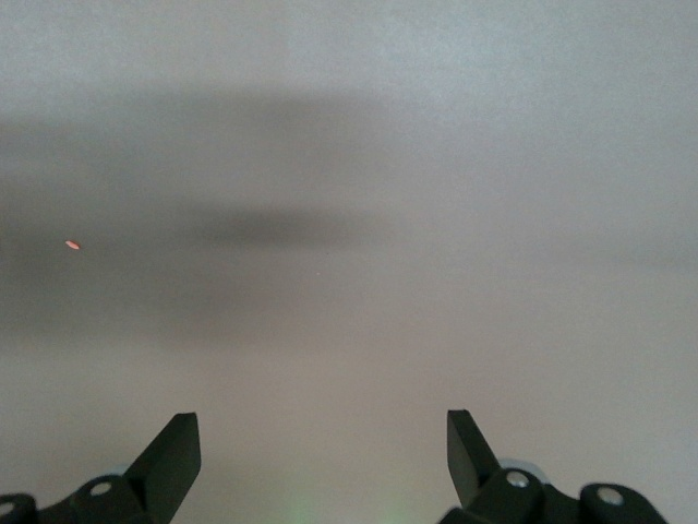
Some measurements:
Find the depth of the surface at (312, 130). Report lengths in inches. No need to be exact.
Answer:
16 in
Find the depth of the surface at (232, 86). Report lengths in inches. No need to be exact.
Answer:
15 in
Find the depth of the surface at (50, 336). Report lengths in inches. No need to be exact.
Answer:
20 in
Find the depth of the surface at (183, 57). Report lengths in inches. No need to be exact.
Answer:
15 in
